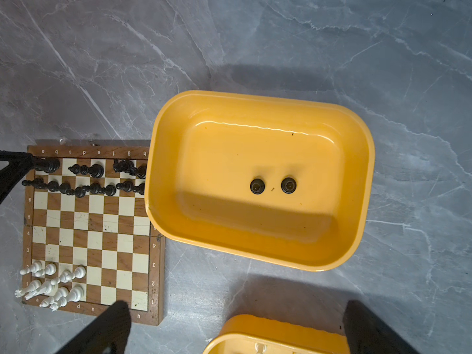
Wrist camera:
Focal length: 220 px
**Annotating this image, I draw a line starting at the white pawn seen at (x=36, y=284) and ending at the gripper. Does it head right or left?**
Right

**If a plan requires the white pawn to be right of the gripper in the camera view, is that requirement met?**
No

